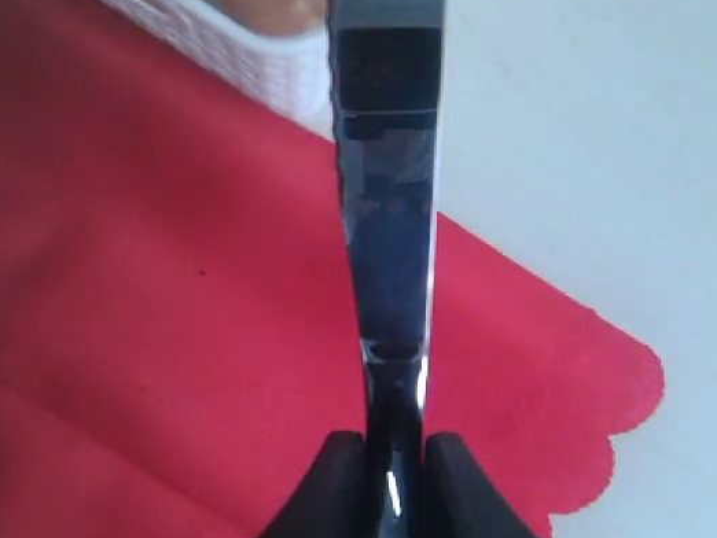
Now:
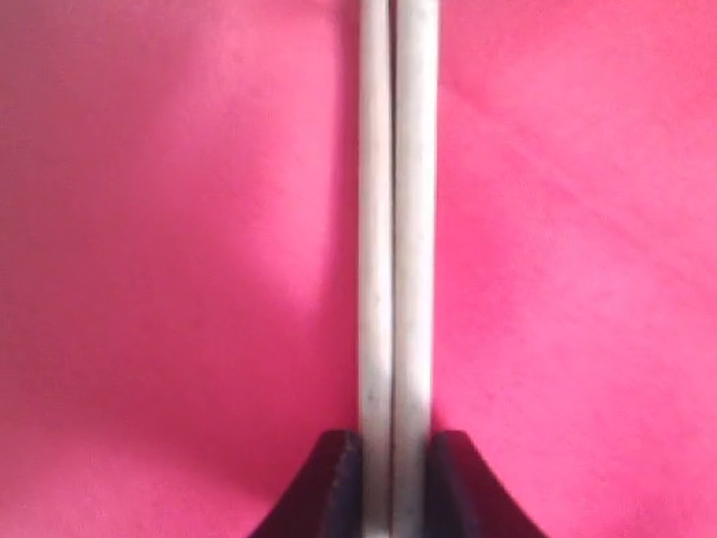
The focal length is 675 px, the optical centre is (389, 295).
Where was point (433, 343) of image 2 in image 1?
out of view
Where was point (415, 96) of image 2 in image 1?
out of view
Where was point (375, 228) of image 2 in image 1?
out of view
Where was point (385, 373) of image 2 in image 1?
out of view
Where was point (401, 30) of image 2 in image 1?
out of view
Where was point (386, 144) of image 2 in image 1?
out of view
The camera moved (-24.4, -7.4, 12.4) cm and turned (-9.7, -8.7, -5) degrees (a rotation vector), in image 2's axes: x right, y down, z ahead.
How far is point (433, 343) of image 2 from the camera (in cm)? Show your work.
Match in image 1: out of view, so can't triangulate
Estimated depth ≈ 11.6 cm
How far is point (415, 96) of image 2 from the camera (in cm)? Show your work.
Match in image 1: out of view, so can't triangulate
Estimated depth ≈ 10.7 cm
